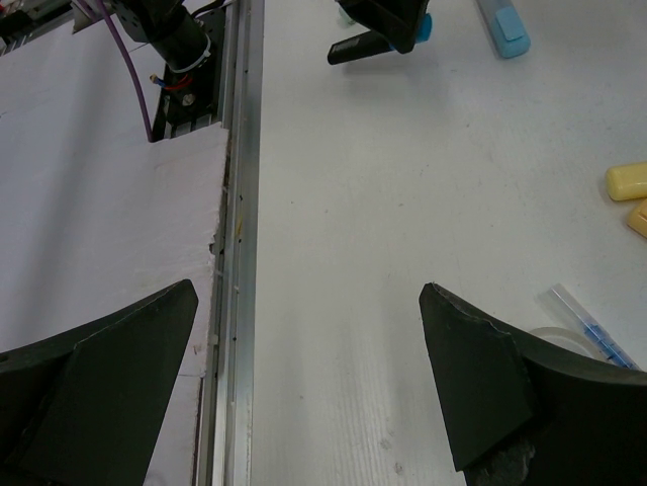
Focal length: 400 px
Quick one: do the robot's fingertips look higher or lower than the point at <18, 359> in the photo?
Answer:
Higher
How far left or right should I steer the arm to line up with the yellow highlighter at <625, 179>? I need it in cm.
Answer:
Right by 19.9 cm
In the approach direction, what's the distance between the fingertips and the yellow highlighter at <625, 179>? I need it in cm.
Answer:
11.3 cm
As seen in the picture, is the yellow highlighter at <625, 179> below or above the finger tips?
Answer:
Above
